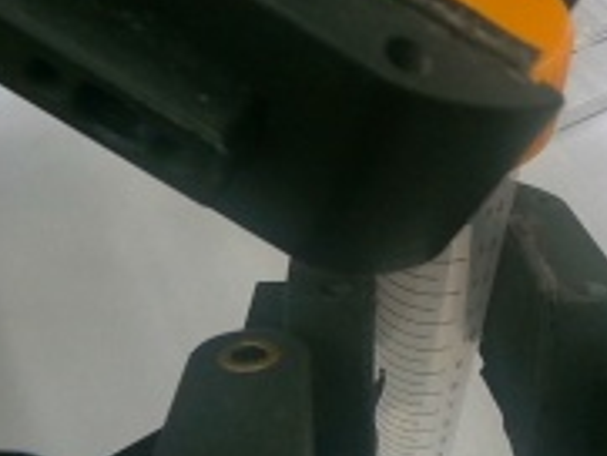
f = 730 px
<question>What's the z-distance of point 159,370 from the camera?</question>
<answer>Depth: 19.8 cm.</answer>
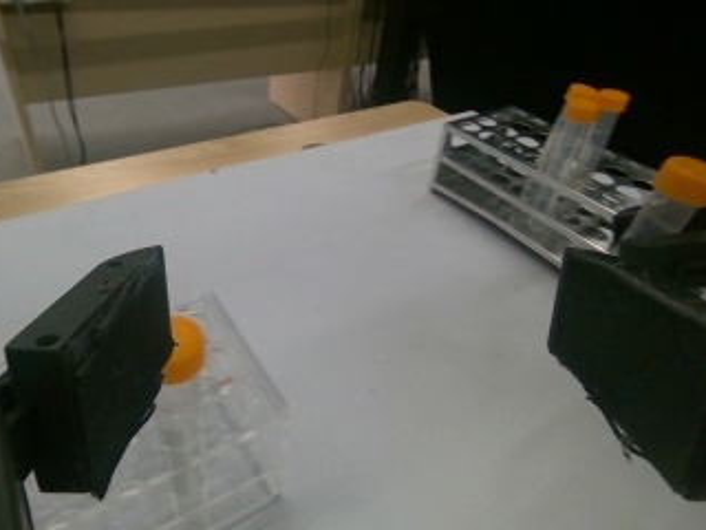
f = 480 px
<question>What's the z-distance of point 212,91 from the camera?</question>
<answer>Depth: 234.2 cm.</answer>
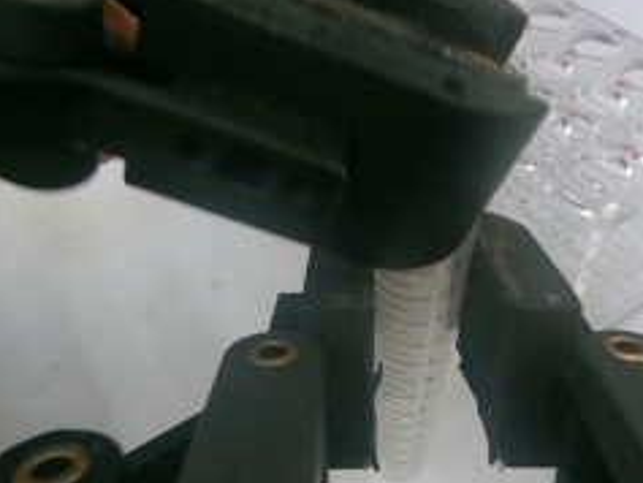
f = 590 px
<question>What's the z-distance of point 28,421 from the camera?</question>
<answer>Depth: 21.1 cm.</answer>
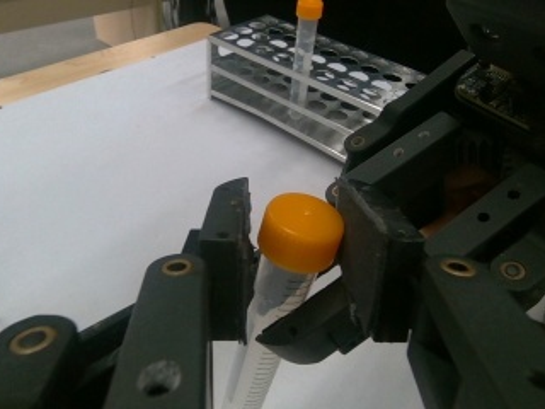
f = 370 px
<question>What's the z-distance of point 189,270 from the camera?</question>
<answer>Depth: 6.9 cm.</answer>
